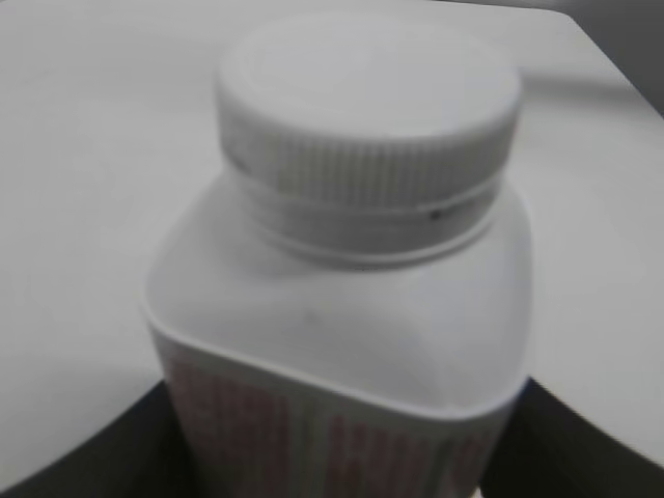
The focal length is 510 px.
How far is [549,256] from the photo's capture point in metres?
0.201

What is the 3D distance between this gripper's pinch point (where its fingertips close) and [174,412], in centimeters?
4.3

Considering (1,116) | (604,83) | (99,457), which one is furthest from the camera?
(604,83)

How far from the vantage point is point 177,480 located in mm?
90

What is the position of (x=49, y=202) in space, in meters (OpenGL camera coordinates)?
(-0.119, 0.012, -0.216)

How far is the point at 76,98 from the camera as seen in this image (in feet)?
1.004

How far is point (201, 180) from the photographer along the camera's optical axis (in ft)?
0.776

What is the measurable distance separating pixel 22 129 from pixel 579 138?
30.4cm

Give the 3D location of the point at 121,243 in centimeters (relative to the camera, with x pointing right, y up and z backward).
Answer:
(-8.1, -0.4, -19.9)

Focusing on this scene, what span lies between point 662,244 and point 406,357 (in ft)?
0.439

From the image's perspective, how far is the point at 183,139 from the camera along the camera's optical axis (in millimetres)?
269

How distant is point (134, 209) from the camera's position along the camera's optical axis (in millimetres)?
217

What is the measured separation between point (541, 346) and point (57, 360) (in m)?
0.148

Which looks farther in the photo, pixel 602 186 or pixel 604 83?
pixel 604 83

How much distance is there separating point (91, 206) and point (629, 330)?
209 millimetres

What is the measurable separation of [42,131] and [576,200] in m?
0.268

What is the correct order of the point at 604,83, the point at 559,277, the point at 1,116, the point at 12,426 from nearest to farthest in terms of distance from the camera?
the point at 12,426, the point at 559,277, the point at 1,116, the point at 604,83

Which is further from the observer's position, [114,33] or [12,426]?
[114,33]

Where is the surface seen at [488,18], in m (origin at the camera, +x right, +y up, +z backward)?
(0.161, 0.221, -0.531)

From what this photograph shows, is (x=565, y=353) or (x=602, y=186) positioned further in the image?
(x=602, y=186)

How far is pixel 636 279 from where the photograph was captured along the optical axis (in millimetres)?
192

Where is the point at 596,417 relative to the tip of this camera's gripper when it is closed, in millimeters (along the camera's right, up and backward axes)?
(70, -16, -22)

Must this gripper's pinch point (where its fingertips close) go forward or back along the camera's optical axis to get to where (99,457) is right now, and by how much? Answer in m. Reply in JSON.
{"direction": "back", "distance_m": 0.044}

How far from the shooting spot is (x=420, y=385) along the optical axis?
0.462 feet

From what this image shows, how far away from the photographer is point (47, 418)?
0.455 ft

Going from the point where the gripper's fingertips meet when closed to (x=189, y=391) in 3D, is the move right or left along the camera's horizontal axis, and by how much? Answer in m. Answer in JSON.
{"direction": "left", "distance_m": 0.029}

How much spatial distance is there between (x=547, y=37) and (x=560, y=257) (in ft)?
1.157
